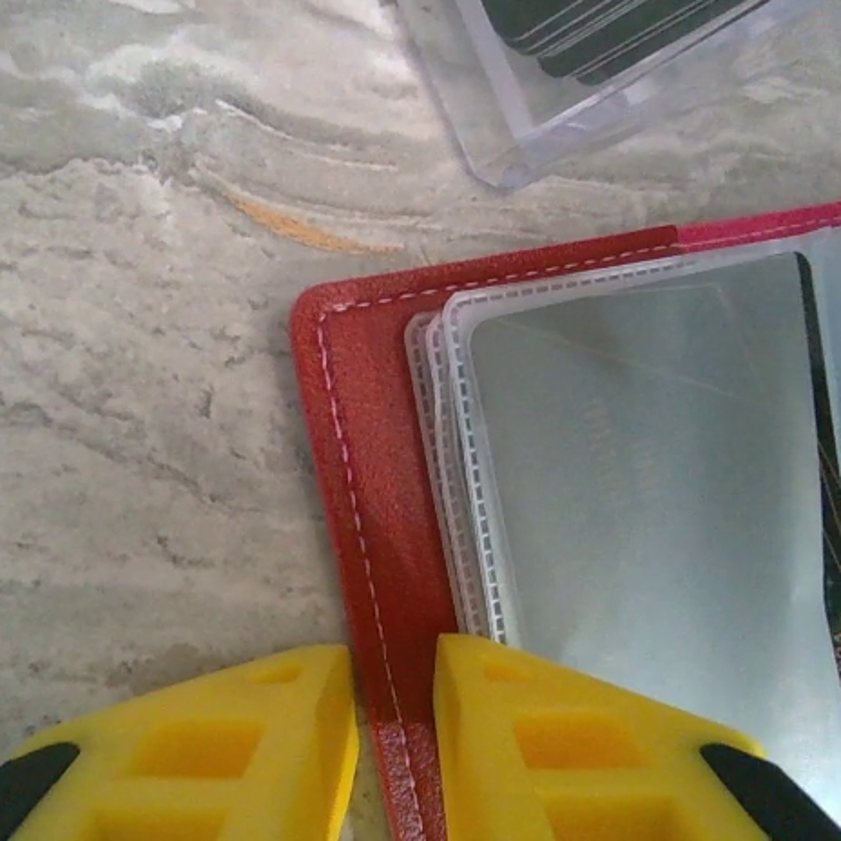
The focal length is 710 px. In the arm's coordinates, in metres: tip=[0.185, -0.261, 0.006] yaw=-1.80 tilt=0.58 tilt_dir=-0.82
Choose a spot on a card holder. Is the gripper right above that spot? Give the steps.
Card holder: at (367, 425)
Going straight down, the gripper lands at: (388, 674)
Error right in the image ≈ -0.004 m
Error up in the image ≈ 0.033 m
Image right, in the arm's axes = (cos(yaw), sin(yaw)) = (cos(-1.80), sin(-1.80)) = (-0.227, -0.974)
Image up, in the arm's axes = (-sin(yaw), cos(yaw)) = (0.974, -0.227)
Move = error right × image right + error up × image up = -0.004 × (-0.227, -0.974) + 0.033 × (0.974, -0.227) = (0.033, -0.004) m
New position = tip + move = (0.185, -0.261) + (0.033, -0.004) = (0.218, -0.265) m
Length of the move = √(0.033² + (-0.004)²) = 0.033 m
Lined up (within 0.02 m)? 0.033 ≥ 0.02, so no
